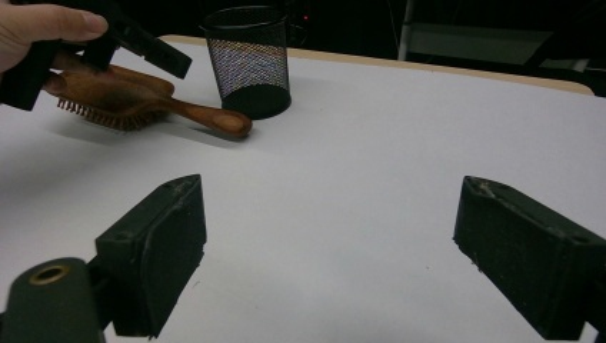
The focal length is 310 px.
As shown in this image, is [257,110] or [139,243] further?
[257,110]

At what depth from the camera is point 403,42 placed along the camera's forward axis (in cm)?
158.0

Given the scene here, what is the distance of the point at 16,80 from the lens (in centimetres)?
24.5

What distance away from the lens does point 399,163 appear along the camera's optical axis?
270 mm

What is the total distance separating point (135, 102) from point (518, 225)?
347mm

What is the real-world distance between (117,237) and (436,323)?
0.536 ft

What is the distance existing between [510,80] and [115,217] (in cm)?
49.7

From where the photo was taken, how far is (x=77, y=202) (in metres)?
0.250

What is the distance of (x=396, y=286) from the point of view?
0.181 meters

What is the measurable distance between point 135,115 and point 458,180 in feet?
1.057

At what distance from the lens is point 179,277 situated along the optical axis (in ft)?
0.254

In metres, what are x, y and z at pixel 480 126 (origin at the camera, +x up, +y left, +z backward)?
(0.045, -0.180, -0.311)

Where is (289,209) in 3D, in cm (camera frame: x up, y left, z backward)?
(-2.9, 1.0, -23.4)

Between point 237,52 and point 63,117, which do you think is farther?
point 63,117

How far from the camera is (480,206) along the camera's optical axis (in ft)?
0.277

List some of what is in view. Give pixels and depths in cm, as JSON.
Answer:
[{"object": "wooden hairbrush", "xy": [135, 100], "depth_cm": 32.2}]

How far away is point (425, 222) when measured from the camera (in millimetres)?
218

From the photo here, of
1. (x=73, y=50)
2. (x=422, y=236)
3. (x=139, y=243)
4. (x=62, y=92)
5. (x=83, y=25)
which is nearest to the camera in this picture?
(x=139, y=243)
